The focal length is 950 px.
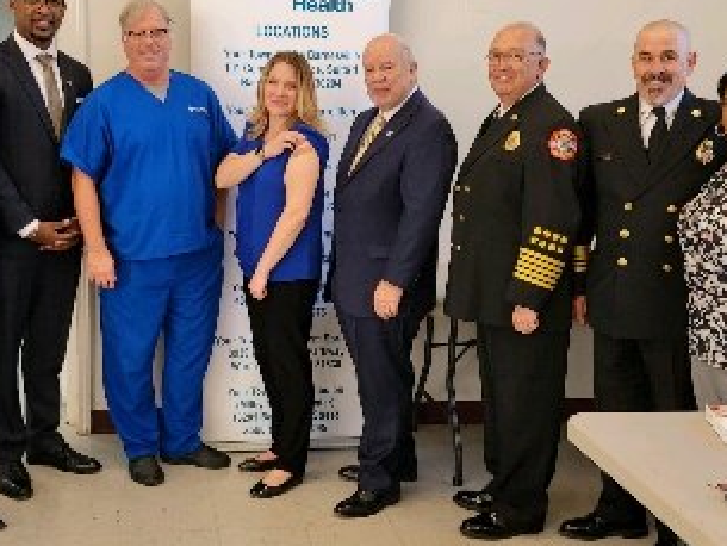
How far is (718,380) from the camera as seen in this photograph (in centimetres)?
267

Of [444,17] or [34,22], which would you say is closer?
[34,22]

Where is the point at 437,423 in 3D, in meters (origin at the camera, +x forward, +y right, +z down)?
(4.15, 0.30, 0.63)

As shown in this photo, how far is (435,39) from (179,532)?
2090 millimetres

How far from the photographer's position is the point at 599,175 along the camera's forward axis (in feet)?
9.55

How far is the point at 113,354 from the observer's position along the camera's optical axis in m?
3.31

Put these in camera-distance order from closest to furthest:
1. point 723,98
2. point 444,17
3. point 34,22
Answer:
point 723,98 → point 34,22 → point 444,17

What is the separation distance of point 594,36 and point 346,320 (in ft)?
5.44

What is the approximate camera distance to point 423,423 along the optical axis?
4.13m

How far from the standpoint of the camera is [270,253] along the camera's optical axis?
3.10m

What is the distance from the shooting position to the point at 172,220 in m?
3.16

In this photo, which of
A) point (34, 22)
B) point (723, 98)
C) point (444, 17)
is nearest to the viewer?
point (723, 98)

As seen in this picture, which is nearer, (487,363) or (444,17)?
(487,363)

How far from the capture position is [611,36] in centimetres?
394

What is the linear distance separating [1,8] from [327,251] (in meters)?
3.97

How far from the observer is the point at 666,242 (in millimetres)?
2810

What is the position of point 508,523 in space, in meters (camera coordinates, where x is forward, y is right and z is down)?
(3.13, 0.45, 0.79)

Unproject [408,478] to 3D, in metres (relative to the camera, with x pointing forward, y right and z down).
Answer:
(3.53, 0.15, 0.74)

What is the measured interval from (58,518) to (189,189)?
1.16m

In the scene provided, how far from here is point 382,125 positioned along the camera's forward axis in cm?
301

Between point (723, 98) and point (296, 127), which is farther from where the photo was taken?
point (296, 127)

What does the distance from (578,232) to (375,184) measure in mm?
610

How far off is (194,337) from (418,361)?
1.05m
